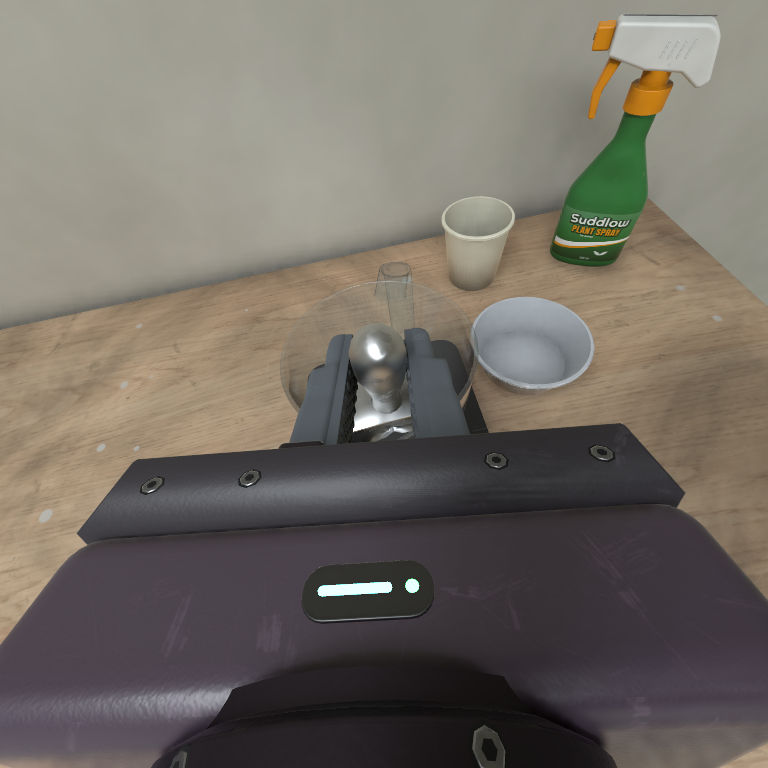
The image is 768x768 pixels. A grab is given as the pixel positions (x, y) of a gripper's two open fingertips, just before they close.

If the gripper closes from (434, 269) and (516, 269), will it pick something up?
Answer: No

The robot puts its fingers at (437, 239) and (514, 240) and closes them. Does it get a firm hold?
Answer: Yes

